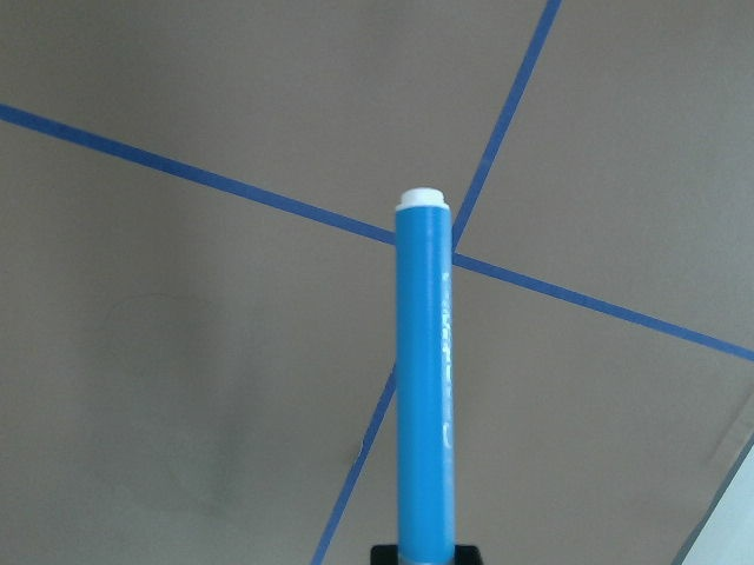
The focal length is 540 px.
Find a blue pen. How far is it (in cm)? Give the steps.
Location: (422, 212)
Endpoints: (397, 377), (452, 376)
Span in the image = √((452 - 397)² + (377 - 376)²) = 55 px
Actual span ≈ 1.4 cm
Distance from the camera = focal length × actual span / span in the image = 540 × 1.4 / 55 = 13.7 cm
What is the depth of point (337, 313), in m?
0.434
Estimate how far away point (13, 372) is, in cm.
40.0
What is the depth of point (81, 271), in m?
0.385
